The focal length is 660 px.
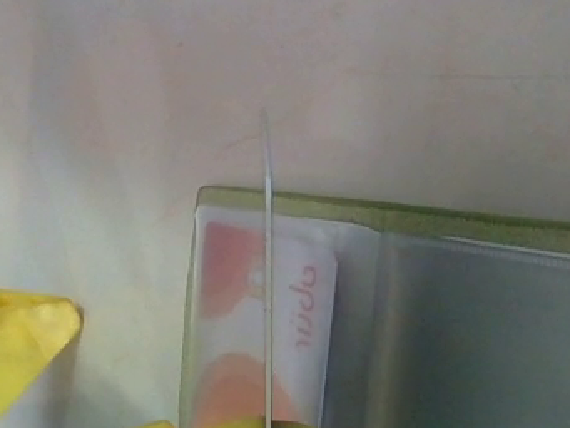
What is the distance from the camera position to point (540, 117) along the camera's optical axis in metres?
0.123

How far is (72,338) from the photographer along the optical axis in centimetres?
27.1

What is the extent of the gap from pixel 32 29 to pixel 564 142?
0.907 feet

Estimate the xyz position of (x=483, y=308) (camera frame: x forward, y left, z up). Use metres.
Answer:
(0.129, -0.038, -0.018)

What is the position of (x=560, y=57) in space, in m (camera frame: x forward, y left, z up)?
(0.120, -0.050, 0.028)

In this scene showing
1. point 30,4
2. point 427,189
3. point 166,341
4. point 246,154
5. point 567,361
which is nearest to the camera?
point 567,361

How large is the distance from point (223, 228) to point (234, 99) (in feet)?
0.125

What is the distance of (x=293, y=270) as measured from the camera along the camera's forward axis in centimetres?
15.7

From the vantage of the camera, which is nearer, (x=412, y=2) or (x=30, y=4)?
(x=412, y=2)

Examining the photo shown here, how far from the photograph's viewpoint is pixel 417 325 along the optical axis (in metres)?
0.140

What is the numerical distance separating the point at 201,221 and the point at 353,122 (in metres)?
0.062

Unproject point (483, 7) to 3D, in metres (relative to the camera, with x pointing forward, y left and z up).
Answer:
(0.132, -0.040, 0.041)

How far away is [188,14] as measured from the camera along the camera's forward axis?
213mm

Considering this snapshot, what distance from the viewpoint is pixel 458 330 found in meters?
0.132

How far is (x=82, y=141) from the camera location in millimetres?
270

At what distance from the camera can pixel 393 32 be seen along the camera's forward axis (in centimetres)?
14.9

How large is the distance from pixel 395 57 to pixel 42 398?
23.3 centimetres

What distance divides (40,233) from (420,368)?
21.8 cm

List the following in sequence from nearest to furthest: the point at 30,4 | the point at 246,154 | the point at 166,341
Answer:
1. the point at 246,154
2. the point at 166,341
3. the point at 30,4

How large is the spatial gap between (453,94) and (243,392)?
0.091 metres

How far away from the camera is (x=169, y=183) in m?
0.218

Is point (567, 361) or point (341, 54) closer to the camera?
point (567, 361)

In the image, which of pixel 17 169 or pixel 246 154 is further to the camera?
pixel 17 169
